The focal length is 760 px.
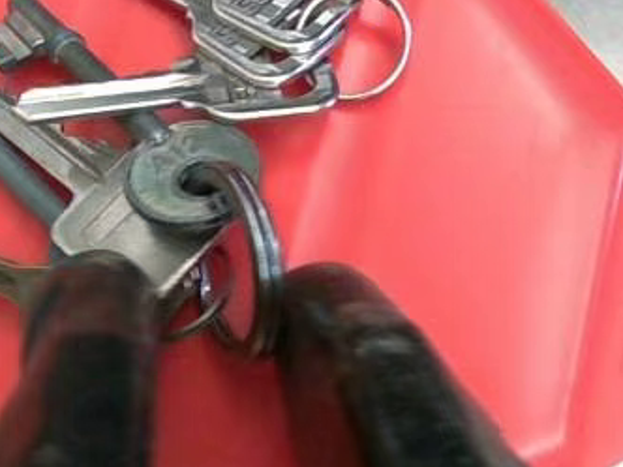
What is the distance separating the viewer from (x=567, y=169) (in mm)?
112

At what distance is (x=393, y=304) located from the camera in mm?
98

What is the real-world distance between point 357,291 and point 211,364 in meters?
0.025

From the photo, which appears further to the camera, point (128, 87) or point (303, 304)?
point (128, 87)

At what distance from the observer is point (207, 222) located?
115 millimetres

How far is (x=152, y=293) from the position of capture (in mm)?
103

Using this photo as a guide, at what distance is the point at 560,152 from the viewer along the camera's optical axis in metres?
0.113

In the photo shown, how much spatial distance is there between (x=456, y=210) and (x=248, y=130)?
0.109 feet

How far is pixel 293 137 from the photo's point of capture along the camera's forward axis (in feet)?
0.386

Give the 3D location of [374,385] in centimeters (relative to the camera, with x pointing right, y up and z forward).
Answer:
(0.6, -1.4, 7.0)

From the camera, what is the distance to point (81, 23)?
13.1cm

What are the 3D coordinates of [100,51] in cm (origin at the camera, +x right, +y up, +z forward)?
(-3.6, 3.1, 12.9)

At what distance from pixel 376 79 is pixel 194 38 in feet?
0.095

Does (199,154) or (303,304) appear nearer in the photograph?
(303,304)

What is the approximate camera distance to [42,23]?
0.126 m

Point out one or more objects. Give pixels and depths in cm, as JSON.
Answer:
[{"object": "keys", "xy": [158, 173], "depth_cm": 11.9}]

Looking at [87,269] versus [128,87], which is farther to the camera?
[128,87]

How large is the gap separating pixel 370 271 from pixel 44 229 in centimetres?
5.2
